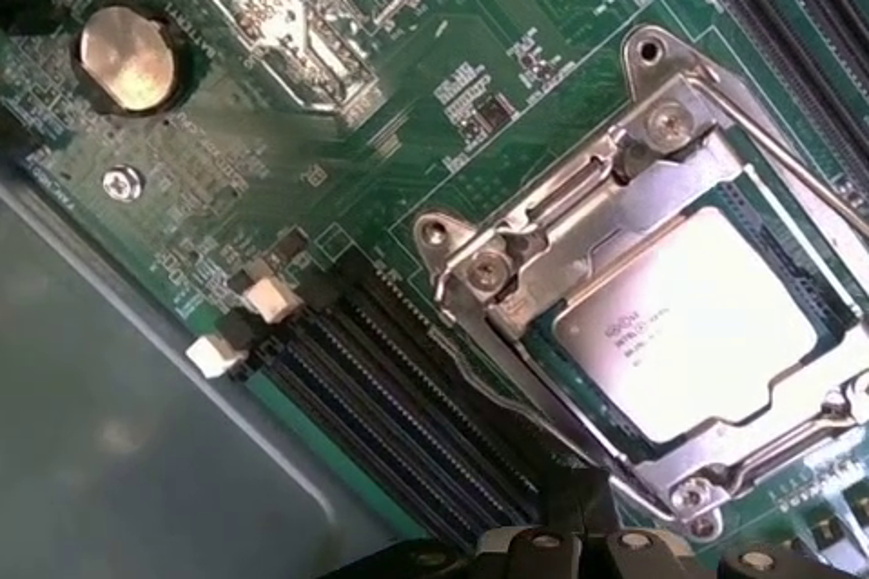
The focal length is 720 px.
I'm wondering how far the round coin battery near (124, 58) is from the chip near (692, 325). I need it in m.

0.125

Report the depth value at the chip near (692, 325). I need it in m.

0.144

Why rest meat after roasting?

Resting lets the juices settle so the meat stays moist when sliced.

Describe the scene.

A green circuit board is seen from above, with a processor held in a metal frame on the right. Dark memory slots with white latches run beside it, and a coin battery sits near the top left. Dark gripper parts show along the bottom edge.

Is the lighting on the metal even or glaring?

Glaring

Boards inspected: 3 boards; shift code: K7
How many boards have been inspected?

3 boards

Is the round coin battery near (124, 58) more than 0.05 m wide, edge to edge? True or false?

False

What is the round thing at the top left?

A coin cell battery

